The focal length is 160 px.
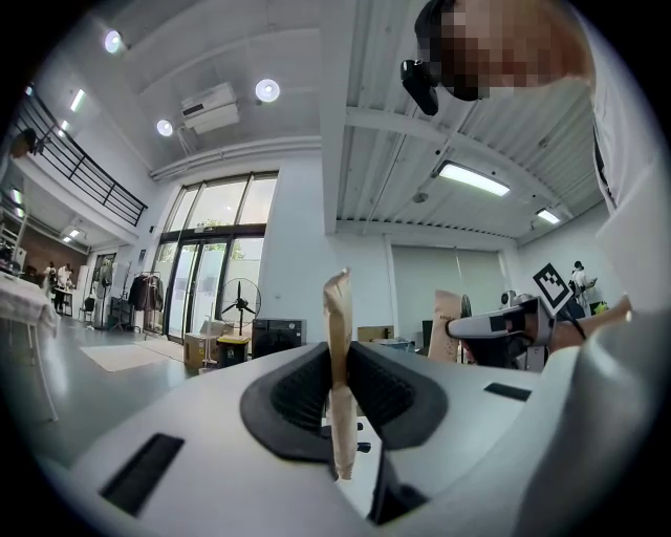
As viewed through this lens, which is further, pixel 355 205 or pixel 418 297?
pixel 418 297

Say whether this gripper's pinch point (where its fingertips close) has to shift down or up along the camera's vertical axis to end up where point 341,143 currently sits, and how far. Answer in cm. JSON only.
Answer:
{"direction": "up", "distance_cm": 118.7}

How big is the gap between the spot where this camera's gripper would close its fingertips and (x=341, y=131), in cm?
157.5

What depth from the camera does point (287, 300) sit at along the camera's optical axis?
2499 millimetres

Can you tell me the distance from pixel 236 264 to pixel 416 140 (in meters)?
3.579

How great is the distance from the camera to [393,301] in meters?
2.565

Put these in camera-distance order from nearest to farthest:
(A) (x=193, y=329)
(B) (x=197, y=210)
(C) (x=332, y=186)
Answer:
(C) (x=332, y=186), (A) (x=193, y=329), (B) (x=197, y=210)

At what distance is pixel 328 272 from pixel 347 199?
122.1 centimetres

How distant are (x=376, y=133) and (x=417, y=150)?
0.527 metres

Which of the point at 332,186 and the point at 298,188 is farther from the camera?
the point at 298,188

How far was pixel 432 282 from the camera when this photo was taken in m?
2.858

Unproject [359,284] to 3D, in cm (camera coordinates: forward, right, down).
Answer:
(263.9, 39.3, 28.6)

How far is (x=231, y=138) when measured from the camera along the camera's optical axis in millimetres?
3283

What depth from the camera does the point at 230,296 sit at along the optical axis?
105.92 inches

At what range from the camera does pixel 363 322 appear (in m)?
2.464

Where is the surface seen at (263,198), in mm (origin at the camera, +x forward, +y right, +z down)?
(3418, -1726, -1660)

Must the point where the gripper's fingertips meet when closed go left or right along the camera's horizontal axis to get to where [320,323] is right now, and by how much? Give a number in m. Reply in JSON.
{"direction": "left", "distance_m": 0.254}

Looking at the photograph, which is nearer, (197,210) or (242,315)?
(242,315)

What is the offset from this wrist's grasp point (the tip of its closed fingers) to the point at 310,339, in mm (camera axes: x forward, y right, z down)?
(2238, -401, 1074)

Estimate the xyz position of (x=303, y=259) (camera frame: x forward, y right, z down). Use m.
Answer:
(2.704, -0.560, -0.145)

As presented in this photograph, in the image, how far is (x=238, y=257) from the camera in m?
2.983

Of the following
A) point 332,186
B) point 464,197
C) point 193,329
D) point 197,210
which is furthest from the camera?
point 197,210

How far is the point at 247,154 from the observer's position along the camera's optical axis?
10.747ft

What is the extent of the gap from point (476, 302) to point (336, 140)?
4.028 meters

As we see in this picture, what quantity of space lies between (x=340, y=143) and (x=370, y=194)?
1114 mm

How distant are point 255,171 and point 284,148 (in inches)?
41.44

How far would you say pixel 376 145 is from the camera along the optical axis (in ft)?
4.610
